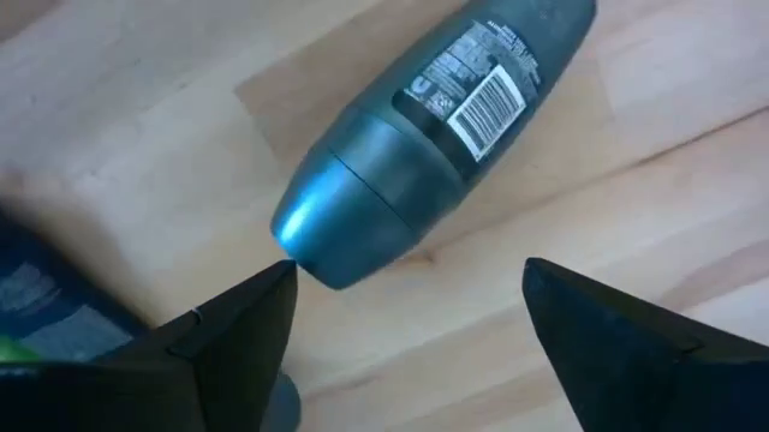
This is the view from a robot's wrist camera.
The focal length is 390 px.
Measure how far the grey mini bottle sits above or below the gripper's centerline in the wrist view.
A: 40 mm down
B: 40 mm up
B
